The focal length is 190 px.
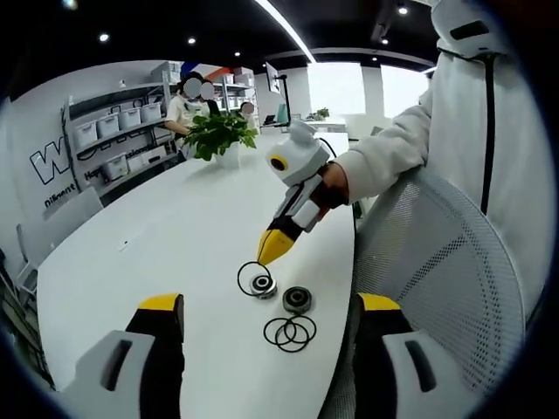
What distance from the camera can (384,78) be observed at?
3314 millimetres

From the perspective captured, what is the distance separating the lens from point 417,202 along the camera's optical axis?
0.226 m

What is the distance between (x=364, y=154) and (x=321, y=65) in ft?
18.287

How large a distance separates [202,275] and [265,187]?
392mm

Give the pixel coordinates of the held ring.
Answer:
(257, 279)

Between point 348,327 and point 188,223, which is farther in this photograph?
point 188,223

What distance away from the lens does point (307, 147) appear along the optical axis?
229 mm

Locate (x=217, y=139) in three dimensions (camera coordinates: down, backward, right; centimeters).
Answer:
(-35.5, -80.7, -27.9)

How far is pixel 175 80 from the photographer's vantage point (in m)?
1.988

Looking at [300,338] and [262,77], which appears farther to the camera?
[262,77]

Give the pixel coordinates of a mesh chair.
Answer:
(436, 262)

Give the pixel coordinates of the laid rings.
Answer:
(291, 333)

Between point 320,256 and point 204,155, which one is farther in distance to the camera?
point 204,155

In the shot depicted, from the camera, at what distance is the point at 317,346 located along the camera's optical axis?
7.43 inches

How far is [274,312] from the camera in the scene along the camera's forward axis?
0.244 metres

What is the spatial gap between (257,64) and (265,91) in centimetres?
97.7

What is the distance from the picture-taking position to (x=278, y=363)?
17.4 centimetres

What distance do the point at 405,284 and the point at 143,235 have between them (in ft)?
2.076

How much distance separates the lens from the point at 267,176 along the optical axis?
71.4 cm

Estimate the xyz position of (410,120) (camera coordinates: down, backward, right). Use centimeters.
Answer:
(-17.0, -23.9, 24.4)
